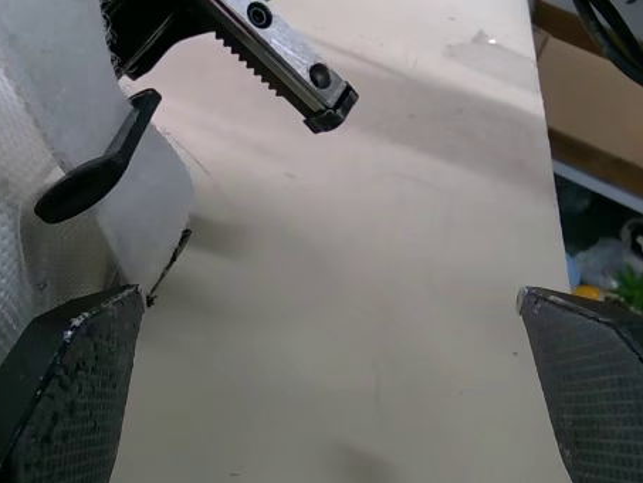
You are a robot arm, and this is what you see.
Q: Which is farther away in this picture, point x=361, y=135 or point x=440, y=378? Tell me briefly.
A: Looks like point x=361, y=135.
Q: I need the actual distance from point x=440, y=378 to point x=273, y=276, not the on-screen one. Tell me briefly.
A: I'd say 5.3 centimeters.
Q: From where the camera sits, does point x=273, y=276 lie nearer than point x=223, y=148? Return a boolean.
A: True
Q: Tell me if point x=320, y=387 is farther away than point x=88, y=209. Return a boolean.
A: True
